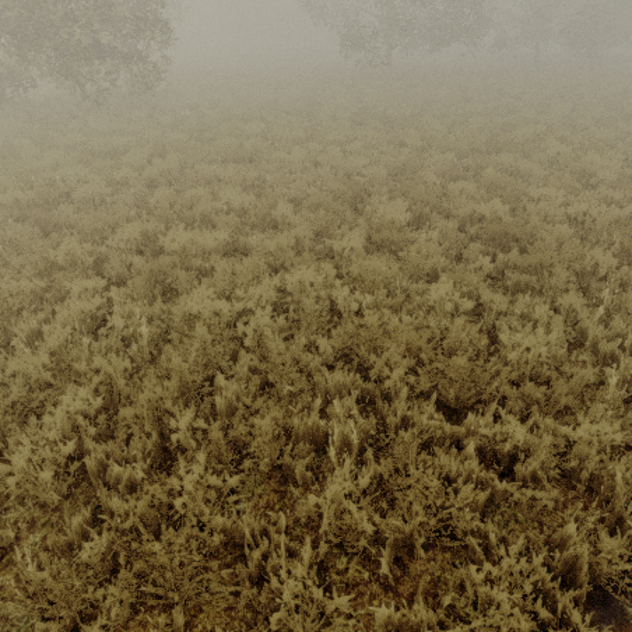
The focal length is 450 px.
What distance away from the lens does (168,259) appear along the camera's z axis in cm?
682

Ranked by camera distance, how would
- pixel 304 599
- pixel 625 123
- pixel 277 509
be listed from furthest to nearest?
1. pixel 625 123
2. pixel 277 509
3. pixel 304 599

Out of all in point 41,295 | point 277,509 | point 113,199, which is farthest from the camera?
point 113,199

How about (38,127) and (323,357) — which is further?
(38,127)

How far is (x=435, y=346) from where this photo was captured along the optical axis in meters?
4.87

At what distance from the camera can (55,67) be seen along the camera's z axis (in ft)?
52.2

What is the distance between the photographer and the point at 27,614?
3030mm

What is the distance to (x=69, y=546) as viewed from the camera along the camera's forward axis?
11.5ft

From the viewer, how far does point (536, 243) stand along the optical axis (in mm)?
6700

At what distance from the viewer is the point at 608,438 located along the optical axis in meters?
3.70

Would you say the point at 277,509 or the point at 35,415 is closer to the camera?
the point at 277,509

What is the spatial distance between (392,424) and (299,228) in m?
4.17

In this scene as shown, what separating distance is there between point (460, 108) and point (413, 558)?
17951 millimetres

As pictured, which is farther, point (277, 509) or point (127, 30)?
point (127, 30)

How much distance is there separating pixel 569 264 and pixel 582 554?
14.0 feet

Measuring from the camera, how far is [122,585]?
304cm

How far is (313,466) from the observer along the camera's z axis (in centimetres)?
406

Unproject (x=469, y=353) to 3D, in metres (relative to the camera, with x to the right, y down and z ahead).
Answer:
(1.64, 0.38, 4.78)

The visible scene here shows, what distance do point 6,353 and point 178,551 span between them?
3.65 m

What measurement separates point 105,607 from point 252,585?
36.8 inches

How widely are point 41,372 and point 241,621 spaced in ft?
9.78

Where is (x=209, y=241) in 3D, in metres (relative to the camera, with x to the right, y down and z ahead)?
(-1.62, -1.17, 6.82)
